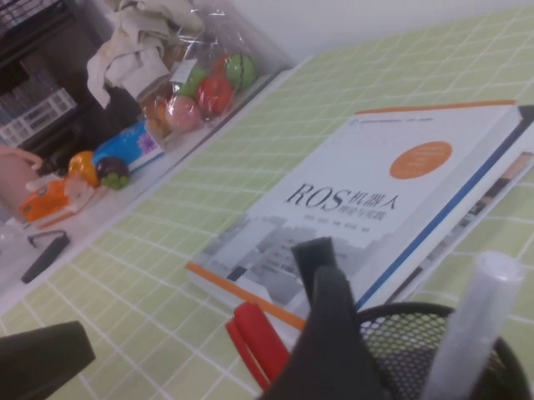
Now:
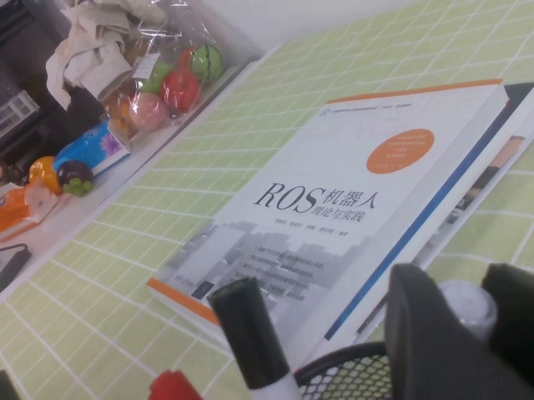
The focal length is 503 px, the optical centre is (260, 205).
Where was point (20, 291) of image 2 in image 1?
[60, 273]
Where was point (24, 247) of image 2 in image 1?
[63, 234]
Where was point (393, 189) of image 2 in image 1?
[412, 193]
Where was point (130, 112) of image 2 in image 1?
[166, 114]
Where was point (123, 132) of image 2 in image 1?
[159, 132]
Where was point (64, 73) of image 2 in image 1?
[105, 74]
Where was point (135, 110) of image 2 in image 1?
[171, 112]
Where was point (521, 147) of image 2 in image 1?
[530, 162]
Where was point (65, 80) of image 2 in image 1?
[106, 80]
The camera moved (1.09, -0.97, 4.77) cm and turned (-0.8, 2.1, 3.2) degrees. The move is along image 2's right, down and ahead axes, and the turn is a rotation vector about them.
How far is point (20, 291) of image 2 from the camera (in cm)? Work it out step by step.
Same point in image 1: (60, 273)
Lens distortion: small
With the camera's turn undone = (60, 273) rotated by (0.8, -2.1, -3.2) degrees = (43, 279)
Parallax in x = 43 − 20 = 23 px
Pixels from centre = 43 − 260 = -217 px
Depth = (focal length × move right − pixels from centre × move ahead) ÷ parallax = (503 × 1.09 − (-217) × 4.77) ÷ 23 = (548.27 − (-1035.09)) ÷ 23 = 1583.36 ÷ 23 = 68.8 cm
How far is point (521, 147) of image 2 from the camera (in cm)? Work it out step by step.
Same point in image 1: (530, 162)
Lens distortion: small
With the camera's turn undone = (530, 162) rotated by (0.8, -2.1, -3.2) degrees = (504, 142)
Parallax in x = 504 − 521 = -17 px
Pixels from centre = 504 − 260 = 244 px
Depth = (focal length × move right − pixels from centre × move ahead) ÷ parallax = (503 × 1.09 − 244 × 4.77) ÷ (-17) = (548.27 − 1163.88) ÷ (-17) = -615.61 ÷ (-17) = 36.2 cm
